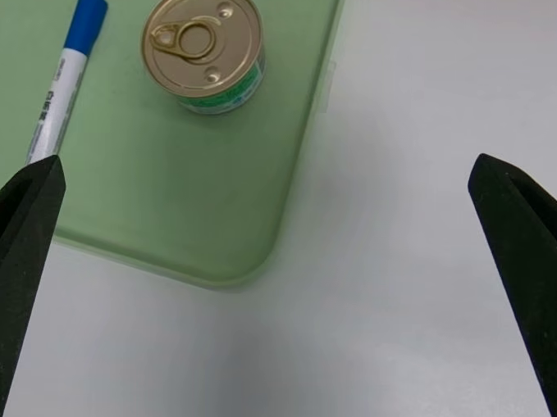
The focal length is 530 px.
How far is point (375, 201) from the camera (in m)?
0.29
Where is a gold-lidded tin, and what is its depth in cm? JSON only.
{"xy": [202, 33], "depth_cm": 28.5}
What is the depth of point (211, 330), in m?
0.29
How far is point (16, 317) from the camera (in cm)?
9.6
